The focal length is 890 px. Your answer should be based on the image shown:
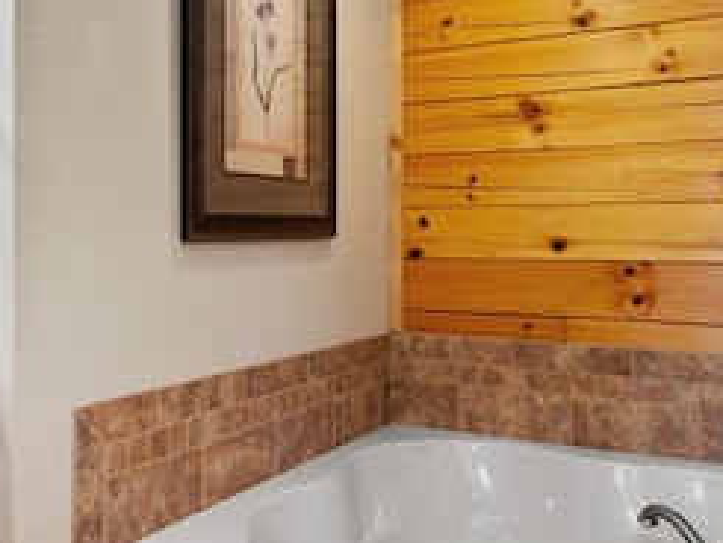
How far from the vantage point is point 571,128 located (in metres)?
2.92

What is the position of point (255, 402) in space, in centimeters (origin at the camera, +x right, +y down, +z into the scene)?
(-29, 35, 240)

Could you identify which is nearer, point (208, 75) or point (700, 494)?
point (208, 75)

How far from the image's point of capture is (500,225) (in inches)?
120

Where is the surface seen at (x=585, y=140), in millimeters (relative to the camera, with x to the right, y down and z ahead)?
(682, -417, 2909)

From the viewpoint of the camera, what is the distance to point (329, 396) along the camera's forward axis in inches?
109

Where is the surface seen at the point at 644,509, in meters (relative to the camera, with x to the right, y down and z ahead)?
(0.73, 0.63, 2.56)

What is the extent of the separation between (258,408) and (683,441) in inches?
50.5

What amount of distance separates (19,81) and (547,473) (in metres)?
1.95

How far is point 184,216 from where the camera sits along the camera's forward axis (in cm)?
210

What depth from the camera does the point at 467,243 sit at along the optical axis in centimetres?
309

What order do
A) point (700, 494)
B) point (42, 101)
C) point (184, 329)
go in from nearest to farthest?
point (42, 101)
point (184, 329)
point (700, 494)

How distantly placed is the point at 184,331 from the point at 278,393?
466 mm

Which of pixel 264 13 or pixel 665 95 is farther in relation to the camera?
pixel 665 95

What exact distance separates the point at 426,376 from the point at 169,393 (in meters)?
1.26

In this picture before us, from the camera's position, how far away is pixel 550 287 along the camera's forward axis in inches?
117

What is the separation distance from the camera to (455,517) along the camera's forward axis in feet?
9.37

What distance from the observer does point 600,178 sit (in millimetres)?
2895

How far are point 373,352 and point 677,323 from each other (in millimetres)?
933

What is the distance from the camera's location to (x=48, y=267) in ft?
5.63

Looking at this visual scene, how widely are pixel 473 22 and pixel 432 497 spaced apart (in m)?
1.55

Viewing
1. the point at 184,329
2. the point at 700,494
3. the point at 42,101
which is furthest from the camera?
the point at 700,494
